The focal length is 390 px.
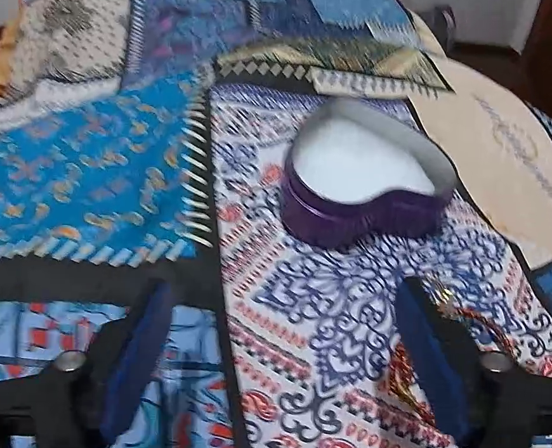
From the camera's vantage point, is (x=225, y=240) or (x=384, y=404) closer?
(x=384, y=404)

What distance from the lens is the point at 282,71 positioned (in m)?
0.298

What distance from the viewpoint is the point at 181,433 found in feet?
0.452

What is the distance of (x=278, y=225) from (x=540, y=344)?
0.517 feet

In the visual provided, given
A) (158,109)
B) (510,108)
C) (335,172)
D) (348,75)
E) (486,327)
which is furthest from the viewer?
(510,108)

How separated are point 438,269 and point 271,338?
3.75 inches

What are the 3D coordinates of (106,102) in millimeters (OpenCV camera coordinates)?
(-137, -95, 281)

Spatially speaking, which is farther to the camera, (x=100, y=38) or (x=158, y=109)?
(x=100, y=38)

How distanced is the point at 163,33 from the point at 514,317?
55.5cm

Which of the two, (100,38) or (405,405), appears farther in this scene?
(100,38)

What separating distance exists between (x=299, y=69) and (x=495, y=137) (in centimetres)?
18.8

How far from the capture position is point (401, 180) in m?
0.213

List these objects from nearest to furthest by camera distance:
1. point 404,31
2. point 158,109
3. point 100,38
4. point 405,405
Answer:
point 405,405 < point 158,109 < point 100,38 < point 404,31

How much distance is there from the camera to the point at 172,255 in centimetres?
19.3

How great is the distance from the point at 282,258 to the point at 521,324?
0.133 m

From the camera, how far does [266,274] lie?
19.8 centimetres

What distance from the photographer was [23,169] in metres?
0.223

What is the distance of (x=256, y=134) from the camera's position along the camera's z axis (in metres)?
0.262

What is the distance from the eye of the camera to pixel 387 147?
0.763 ft

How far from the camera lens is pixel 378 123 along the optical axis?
9.50 inches

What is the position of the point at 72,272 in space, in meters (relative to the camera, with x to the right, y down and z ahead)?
(-0.099, 0.026, 0.171)

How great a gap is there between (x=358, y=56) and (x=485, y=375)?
0.331 meters

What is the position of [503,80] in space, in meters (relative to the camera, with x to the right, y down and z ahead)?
(1.179, -0.717, 1.668)
